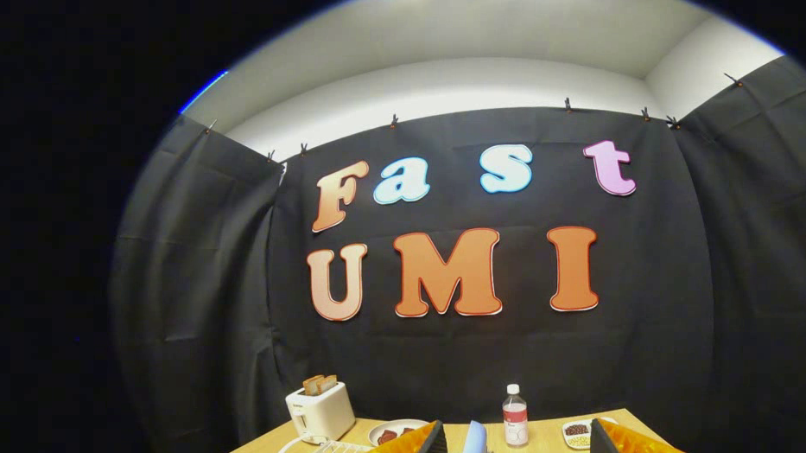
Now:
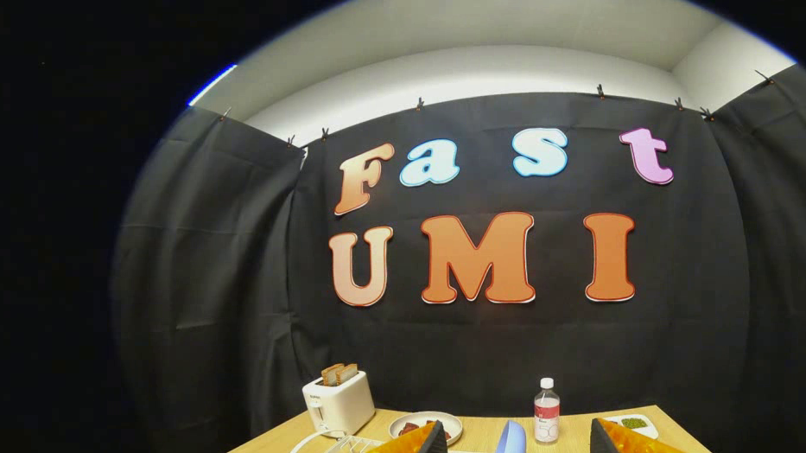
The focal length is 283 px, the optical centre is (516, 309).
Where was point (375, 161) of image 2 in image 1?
[350, 178]
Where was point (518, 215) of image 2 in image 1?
[485, 231]
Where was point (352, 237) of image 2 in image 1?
[329, 253]
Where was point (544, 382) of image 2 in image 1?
[510, 388]
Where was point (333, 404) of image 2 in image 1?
[316, 412]
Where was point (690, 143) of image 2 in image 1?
[654, 153]
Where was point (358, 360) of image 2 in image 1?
[337, 372]
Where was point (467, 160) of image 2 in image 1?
[437, 178]
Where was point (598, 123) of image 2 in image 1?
[563, 137]
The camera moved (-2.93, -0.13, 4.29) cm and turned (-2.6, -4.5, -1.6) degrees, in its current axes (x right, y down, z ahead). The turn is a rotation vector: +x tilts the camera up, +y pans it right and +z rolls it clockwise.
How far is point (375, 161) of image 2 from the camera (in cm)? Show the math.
Match in image 1: (350, 178)
Lens distortion: too large to triangulate
Depth ≈ 79.6 cm
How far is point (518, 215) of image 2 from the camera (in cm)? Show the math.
Match in image 1: (485, 231)
Lens distortion: too large to triangulate
Depth ≈ 78.3 cm
